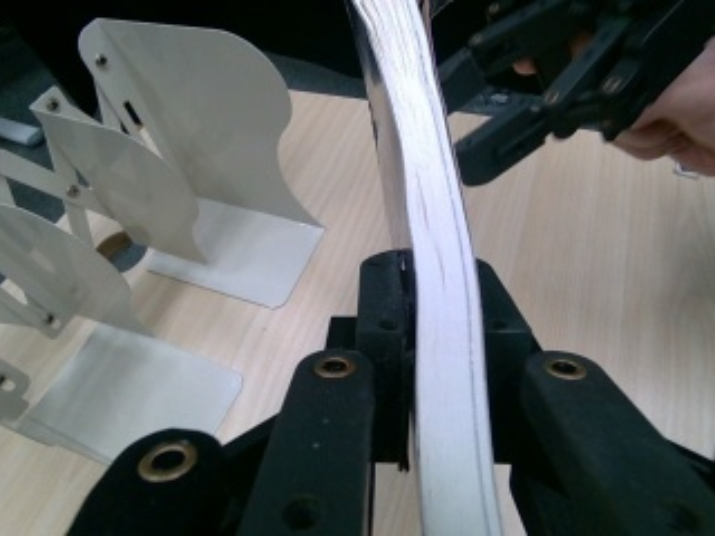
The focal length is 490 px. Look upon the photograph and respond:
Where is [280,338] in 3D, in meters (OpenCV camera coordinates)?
(-0.057, 0.052, 0.362)

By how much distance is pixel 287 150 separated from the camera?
483mm

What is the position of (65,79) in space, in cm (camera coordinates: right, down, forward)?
(-81.8, -53.1, 139.2)

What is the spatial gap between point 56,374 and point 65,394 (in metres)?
0.021

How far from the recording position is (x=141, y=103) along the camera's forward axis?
0.375 meters

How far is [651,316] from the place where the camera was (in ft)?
1.104

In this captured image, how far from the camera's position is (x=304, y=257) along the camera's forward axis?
401mm

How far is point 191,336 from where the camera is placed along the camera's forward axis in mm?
374

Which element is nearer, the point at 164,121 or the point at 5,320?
the point at 5,320

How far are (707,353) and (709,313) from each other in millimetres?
34

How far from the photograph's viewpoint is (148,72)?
1.147ft

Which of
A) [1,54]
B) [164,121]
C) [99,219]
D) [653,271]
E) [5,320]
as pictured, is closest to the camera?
[5,320]

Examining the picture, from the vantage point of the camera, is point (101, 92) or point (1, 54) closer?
point (101, 92)

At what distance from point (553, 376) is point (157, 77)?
0.360 meters

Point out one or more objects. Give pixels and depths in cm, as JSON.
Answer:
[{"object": "magazine", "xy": [441, 278], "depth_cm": 7.4}]

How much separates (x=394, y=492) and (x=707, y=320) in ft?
0.816

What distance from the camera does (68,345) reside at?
1.261ft

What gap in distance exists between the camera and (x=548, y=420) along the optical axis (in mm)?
63
